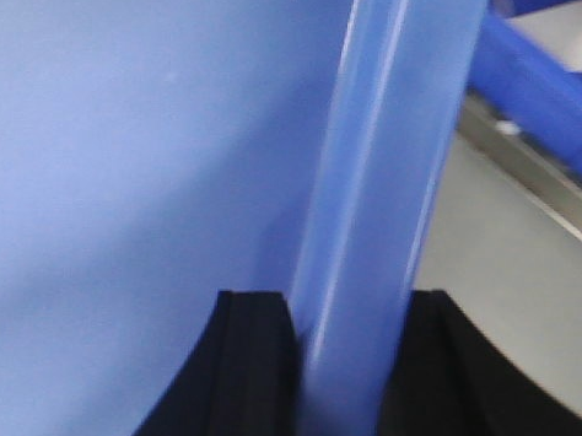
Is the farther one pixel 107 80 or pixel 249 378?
pixel 107 80

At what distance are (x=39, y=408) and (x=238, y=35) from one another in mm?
123

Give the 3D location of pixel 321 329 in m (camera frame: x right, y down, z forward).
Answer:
(0.005, 0.017, 0.095)

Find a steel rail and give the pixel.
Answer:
[576,229]

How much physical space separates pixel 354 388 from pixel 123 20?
143 millimetres

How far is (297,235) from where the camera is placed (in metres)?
0.172

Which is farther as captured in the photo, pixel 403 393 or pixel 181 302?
pixel 181 302

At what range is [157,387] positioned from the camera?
18.4 cm

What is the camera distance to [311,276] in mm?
102

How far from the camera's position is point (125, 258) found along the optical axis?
18.4 centimetres

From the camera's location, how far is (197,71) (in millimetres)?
180

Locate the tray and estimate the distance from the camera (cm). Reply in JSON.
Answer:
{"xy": [119, 116], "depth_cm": 18.6}

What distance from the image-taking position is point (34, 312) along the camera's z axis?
7.40 inches

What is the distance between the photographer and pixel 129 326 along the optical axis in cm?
18.6

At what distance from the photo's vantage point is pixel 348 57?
17.0 centimetres

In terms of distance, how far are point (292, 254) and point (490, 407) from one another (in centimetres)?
10.3

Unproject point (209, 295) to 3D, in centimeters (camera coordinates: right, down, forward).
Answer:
(-2.4, 2.2, 18.1)
